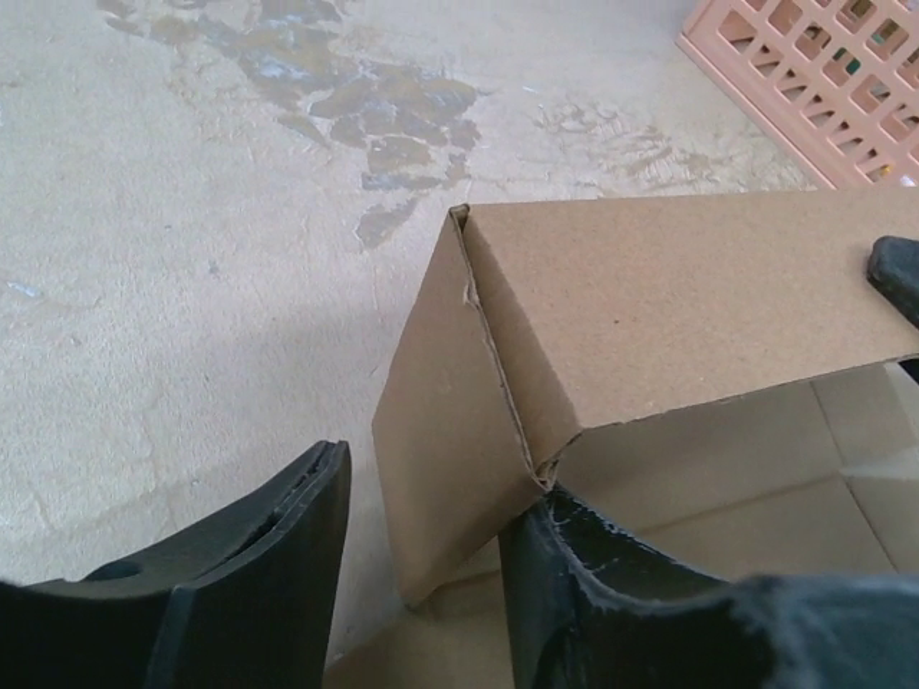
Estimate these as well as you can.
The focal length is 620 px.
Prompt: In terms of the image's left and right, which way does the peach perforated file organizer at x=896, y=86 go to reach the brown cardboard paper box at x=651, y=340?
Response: Left.

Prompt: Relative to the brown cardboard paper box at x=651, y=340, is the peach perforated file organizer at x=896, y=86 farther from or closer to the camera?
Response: Farther.

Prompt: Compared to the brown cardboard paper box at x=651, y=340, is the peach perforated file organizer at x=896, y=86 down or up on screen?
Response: Up.

